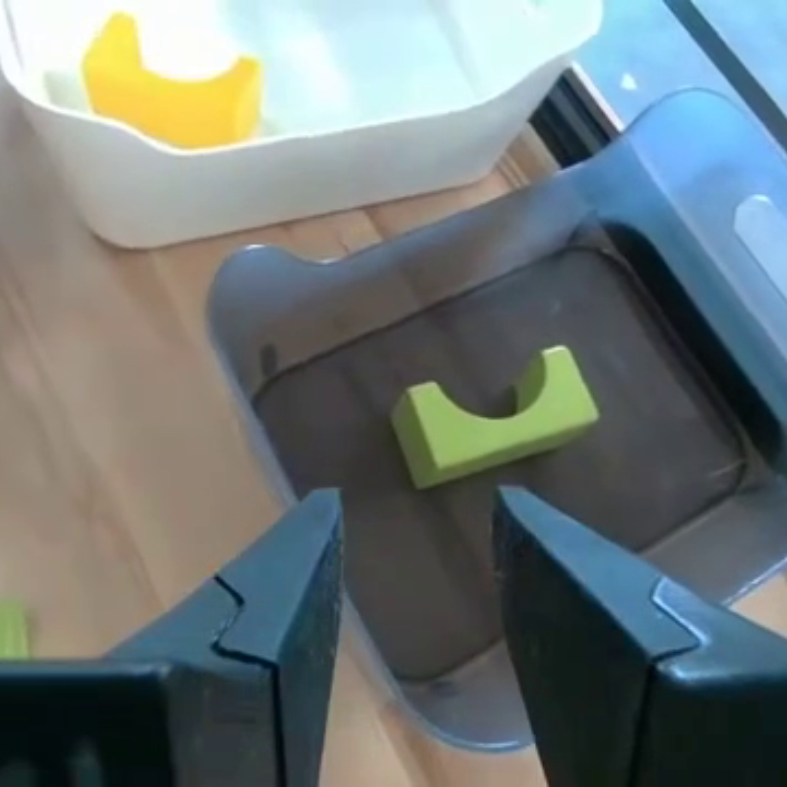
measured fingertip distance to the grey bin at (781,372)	21 centimeters.
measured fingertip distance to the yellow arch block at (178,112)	22 centimeters.
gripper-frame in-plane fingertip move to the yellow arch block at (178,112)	Left: 8 centimeters; up: 6 centimeters.
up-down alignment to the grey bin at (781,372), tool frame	Down: 3 centimeters.
